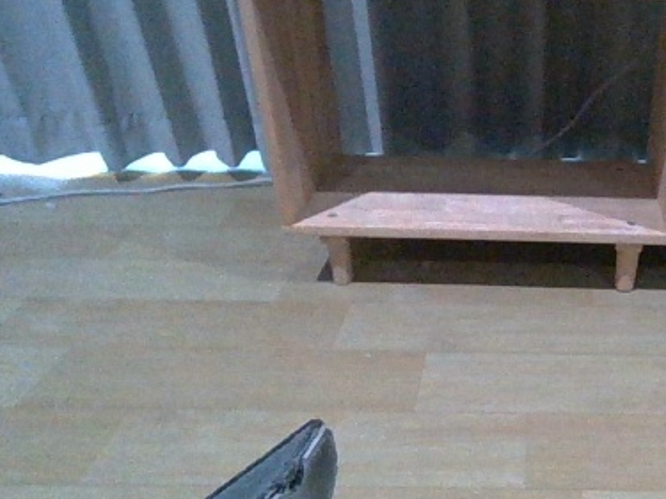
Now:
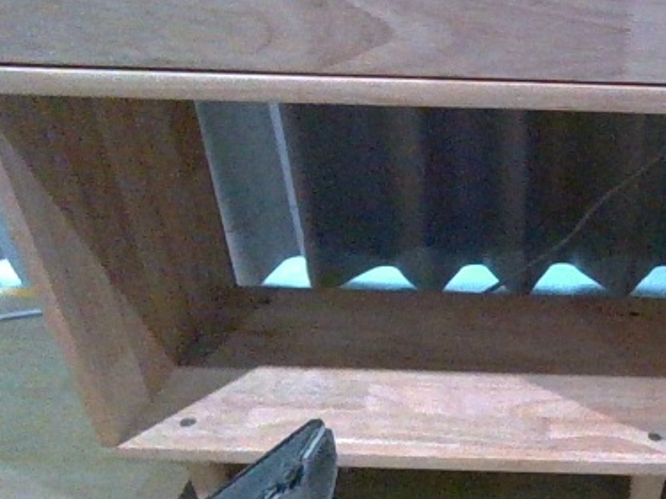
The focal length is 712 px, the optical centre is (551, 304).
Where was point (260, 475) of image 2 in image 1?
on the gripper
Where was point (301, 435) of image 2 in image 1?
on the gripper
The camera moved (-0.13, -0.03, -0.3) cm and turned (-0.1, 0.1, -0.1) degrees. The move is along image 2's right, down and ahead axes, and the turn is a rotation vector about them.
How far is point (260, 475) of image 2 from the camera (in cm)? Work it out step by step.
Same point in image 1: it moves with the camera, so can't triangulate
Estimated depth ≈ 8.5 cm
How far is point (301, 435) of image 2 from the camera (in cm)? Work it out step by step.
Same point in image 1: it moves with the camera, so can't triangulate
Estimated depth ≈ 9.3 cm
